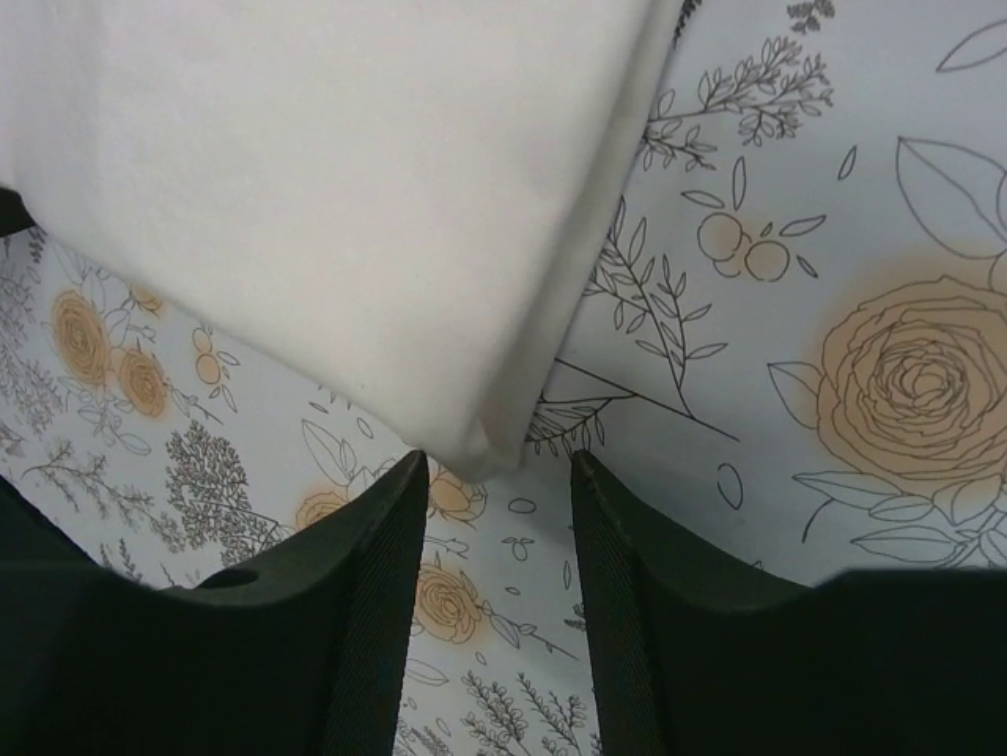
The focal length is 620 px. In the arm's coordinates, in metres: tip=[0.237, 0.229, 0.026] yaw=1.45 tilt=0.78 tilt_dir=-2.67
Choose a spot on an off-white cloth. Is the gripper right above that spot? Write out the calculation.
Off-white cloth: at (368, 185)
Where the gripper would land: (498, 464)
Error right in the image ~ -0.025 m
Error up in the image ~ 0.064 m
Image right, in the arm's axes = (cos(yaw), sin(yaw)) = (cos(1.45), sin(1.45)) = (0.121, 0.993)
Image up, in the arm's axes = (-sin(yaw), cos(yaw)) = (-0.993, 0.121)
Move = error right * image right + error up * image up = -0.025 * (0.121, 0.993) + 0.064 * (-0.993, 0.121) = (-0.067, -0.017) m
Goal = tip + move = (0.237, 0.229) + (-0.067, -0.017) = (0.170, 0.212) m
Length of the move = sqrt((-0.067)**2 + (-0.017)**2) = 0.069 m
Lined up (within 0.02 m)? 0.069 >= 0.02, so no
